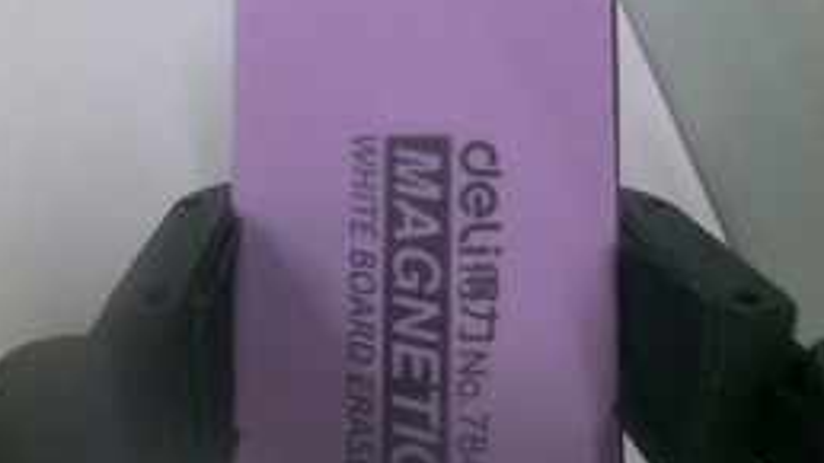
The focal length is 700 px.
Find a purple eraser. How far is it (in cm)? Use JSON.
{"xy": [426, 167], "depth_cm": 7.9}
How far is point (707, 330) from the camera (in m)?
0.065
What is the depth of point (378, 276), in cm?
7.8
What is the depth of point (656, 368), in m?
0.073
